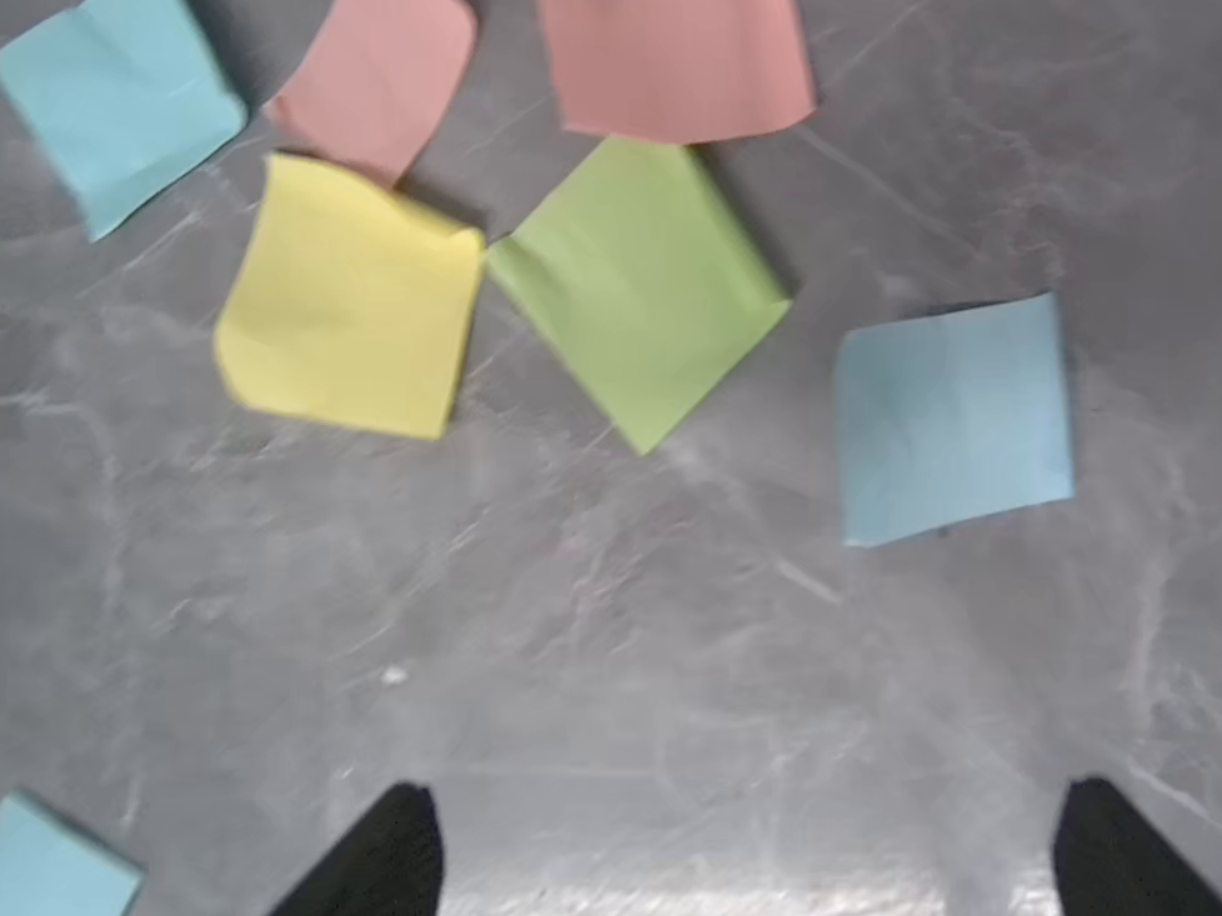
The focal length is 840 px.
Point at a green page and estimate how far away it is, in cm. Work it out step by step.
Position in the image: (634, 271)
Edge pixels: (561, 183), (726, 373)
Span in pixels = sqrt((726 - 561)**2 + (373 - 183)**2) = 252 px
True span ~ 7.4 cm
Distance from the camera = focal length * true span / span in pixels = 840 * 7.4 / 252 = 24.7 cm
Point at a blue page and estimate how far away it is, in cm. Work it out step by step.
Position in the image: (951, 386)
Edge pixels: (838, 442), (1067, 400)
Span in pixels = sqrt((1067 - 838)**2 + (442 - 400)**2) = 233 px
True span ~ 6.2 cm
Distance from the camera = focal length * true span / span in pixels = 840 * 6.2 / 233 = 22.4 cm
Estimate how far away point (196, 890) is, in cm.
24.6
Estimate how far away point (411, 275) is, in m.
0.253
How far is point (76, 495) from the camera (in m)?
0.266
